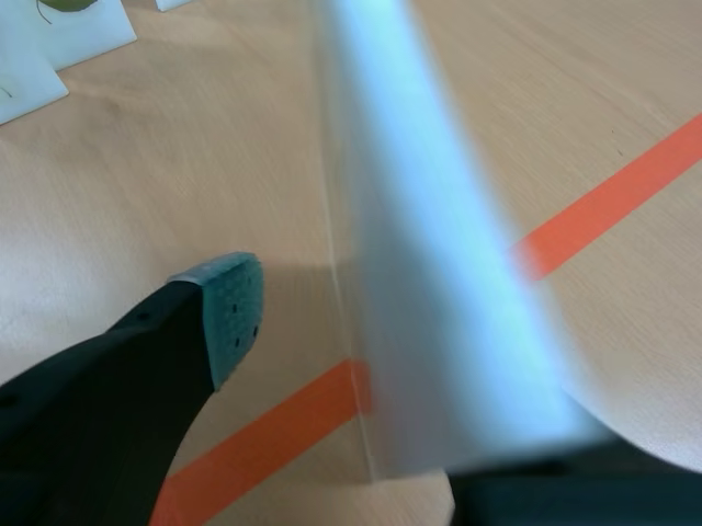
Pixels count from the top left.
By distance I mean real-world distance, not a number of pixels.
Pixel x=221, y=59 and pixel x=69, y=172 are 11.9 cm apart.
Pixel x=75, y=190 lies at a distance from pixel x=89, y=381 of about 19.9 cm.
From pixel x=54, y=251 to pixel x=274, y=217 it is 10.8 cm.
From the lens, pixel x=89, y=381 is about 6.8 cm away.
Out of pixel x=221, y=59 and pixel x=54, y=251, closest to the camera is pixel x=54, y=251.
